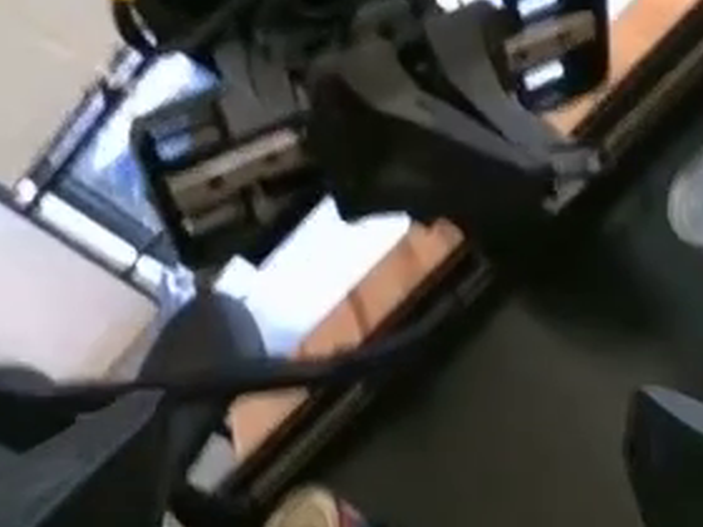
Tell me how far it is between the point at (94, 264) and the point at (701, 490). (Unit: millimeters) 3601 millimetres
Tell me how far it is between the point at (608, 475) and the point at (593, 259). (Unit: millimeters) 176 millimetres
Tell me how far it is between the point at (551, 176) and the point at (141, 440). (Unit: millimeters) 166 millimetres
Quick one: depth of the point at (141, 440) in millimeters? 90 millimetres
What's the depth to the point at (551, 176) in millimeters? 229 millimetres
